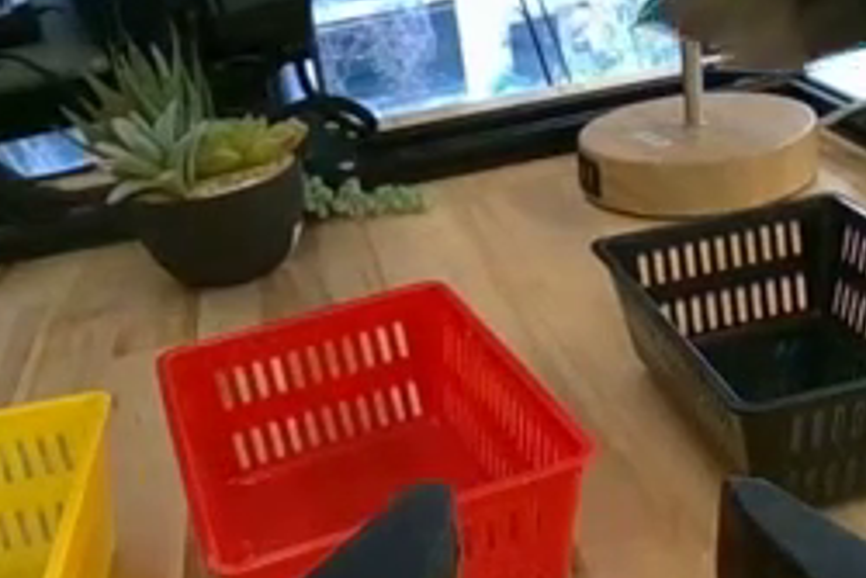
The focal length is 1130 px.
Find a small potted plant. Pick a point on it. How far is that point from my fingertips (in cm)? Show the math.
Where the fingertips would meet: pixel (594, 529), depth: about 10.9 cm
Small potted plant: pixel (206, 171), depth: about 60.6 cm
Ahead = object depth - fingertip depth = 60.6 - 10.9 = 49.7 cm
Right of the fingertips: about -16.1 cm
Down from the fingertips: about -10.8 cm
Total distance = sqrt(ahead^2 + right^2 + down^2) = sqrt(49.7^2 + (-16.1)^2 + (-10.8)^2) = 53.3 cm
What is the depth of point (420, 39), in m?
2.808
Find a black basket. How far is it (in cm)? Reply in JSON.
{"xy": [836, 351], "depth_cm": 47.1}
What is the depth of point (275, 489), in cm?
43.0
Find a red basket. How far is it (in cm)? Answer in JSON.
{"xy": [368, 399], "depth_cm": 44.8}
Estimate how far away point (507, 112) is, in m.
0.791
